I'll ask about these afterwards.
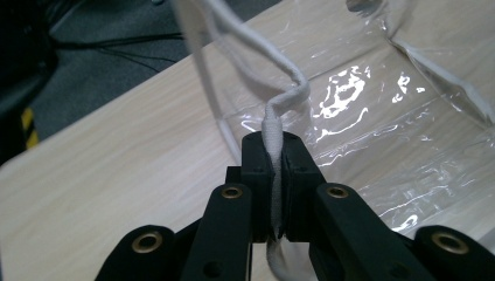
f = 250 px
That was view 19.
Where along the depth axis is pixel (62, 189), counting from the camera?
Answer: 0.306 meters
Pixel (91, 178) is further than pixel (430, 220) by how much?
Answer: 0.072 meters
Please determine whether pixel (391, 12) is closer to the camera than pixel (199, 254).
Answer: no
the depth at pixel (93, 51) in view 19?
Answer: 1.359 meters
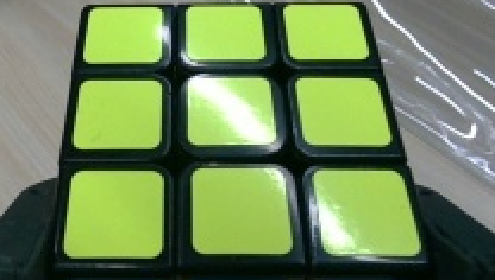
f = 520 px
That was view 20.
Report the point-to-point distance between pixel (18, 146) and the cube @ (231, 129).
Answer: 0.134 meters
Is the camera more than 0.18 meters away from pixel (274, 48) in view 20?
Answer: no
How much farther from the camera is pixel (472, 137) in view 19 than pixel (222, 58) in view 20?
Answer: 0.165 meters
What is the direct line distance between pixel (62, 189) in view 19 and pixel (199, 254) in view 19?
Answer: 0.335 meters
